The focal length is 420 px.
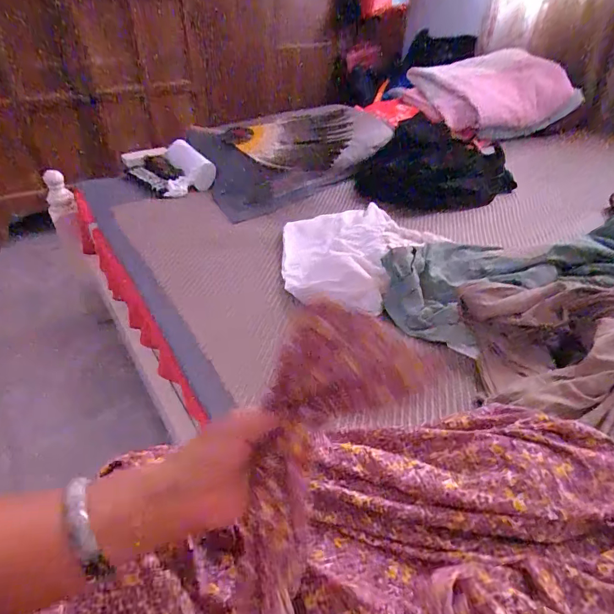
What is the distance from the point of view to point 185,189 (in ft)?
3.431

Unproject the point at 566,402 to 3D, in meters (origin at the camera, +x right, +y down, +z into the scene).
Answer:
(0.284, 0.105, 0.460)

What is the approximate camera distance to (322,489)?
42.7 centimetres

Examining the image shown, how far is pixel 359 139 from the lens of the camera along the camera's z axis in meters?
1.038

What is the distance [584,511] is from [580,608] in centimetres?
7.9

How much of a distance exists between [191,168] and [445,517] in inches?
35.78

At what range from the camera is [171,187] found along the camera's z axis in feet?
3.329

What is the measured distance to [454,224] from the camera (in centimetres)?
95.6

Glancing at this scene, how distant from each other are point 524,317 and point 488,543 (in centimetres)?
30.3

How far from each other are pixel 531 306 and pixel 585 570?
1.018 ft

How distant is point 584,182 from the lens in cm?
104.8

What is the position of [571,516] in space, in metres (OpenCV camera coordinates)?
(0.241, 0.191, 0.382)

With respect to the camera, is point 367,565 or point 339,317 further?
point 367,565

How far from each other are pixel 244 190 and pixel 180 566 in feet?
2.627

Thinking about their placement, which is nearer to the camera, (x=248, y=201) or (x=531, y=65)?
(x=248, y=201)

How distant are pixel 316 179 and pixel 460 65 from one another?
676mm

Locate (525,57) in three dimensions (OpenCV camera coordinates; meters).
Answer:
(0.650, -0.741, 1.246)

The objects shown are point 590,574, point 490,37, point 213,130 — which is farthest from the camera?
point 490,37

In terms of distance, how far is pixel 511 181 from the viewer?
1.020 metres

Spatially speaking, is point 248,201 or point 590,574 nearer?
point 590,574

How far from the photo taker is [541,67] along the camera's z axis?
4.060 feet

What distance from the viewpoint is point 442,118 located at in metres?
1.181

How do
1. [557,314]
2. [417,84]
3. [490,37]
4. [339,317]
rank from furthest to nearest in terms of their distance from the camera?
[490,37] > [417,84] > [557,314] > [339,317]
